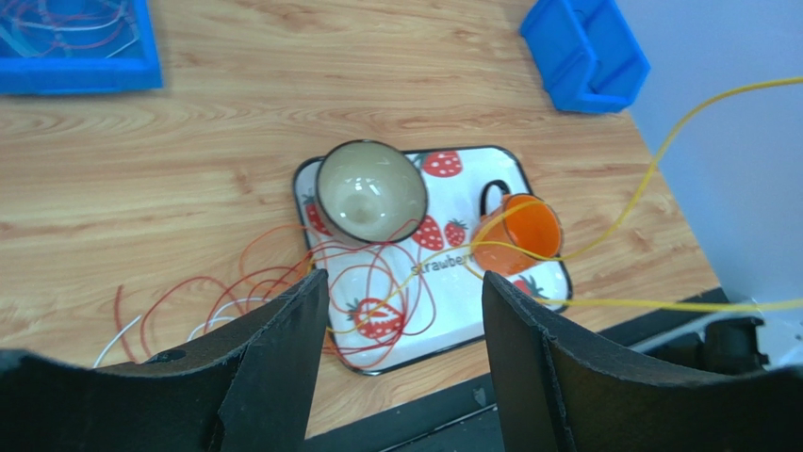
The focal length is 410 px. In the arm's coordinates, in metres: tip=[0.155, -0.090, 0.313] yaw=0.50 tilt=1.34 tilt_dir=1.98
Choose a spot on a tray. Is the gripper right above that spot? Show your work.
Tray: at (444, 317)
Where the gripper would land: (292, 370)
Error right in the image ≈ 0.173 m
Error up in the image ≈ 0.072 m
Image right, in the arm's axes = (cos(yaw), sin(yaw)) = (cos(0.50), sin(0.50)) = (0.878, 0.479)
Image up, in the arm's axes = (-sin(yaw), cos(yaw)) = (-0.479, 0.878)
Move = error right × image right + error up × image up = 0.173 × (0.878, 0.479) + 0.072 × (-0.479, 0.878) = (0.117, 0.146) m
Goal = tip + move = (0.155, -0.090) + (0.117, 0.146) = (0.272, 0.056) m
Distance to move = √(0.117² + 0.146²) = 0.187 m
Lined up (within 0.02 m)? 0.187 ≥ 0.02, so no
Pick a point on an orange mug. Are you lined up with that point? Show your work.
Orange mug: at (528, 230)
Where the gripper would land: (292, 370)
Error right in the image ≈ 0.278 m
Error up in the image ≈ 0.191 m
Image right, in the arm's axes = (cos(yaw), sin(yaw)) = (cos(0.50), sin(0.50)) = (0.878, 0.479)
Image up, in the arm's axes = (-sin(yaw), cos(yaw)) = (-0.479, 0.878)
Move = error right × image right + error up × image up = 0.278 × (0.878, 0.479) + 0.191 × (-0.479, 0.878) = (0.153, 0.301) m
Goal = tip + move = (0.155, -0.090) + (0.153, 0.301) = (0.308, 0.211) m
Distance to move = √(0.153² + 0.301²) = 0.338 m
Lined up (within 0.02 m)? 0.338 ≥ 0.02, so no
